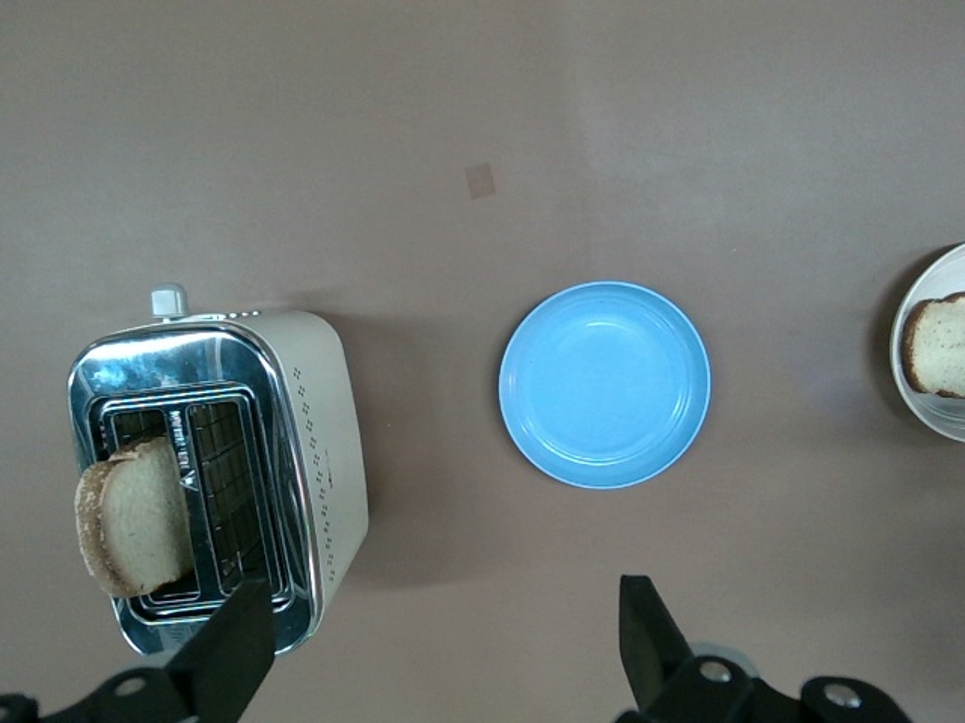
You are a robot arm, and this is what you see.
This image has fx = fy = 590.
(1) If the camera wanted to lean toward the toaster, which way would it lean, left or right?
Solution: left
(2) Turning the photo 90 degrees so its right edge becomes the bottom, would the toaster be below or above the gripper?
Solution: above
